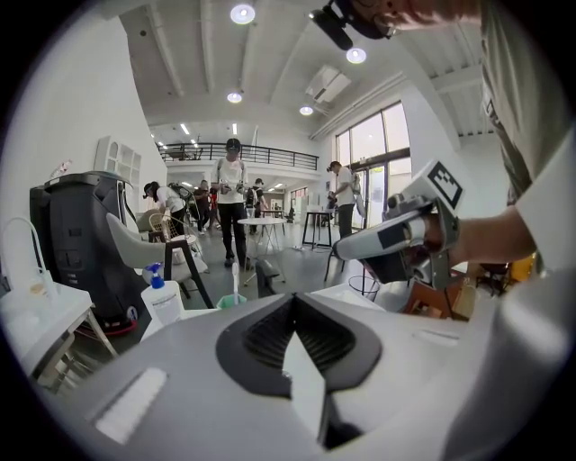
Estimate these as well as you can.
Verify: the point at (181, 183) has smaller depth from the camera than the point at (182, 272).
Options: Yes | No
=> No
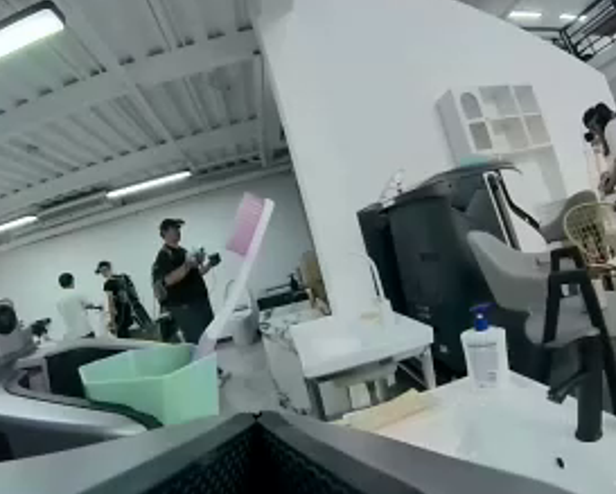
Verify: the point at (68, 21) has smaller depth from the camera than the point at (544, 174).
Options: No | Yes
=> Yes
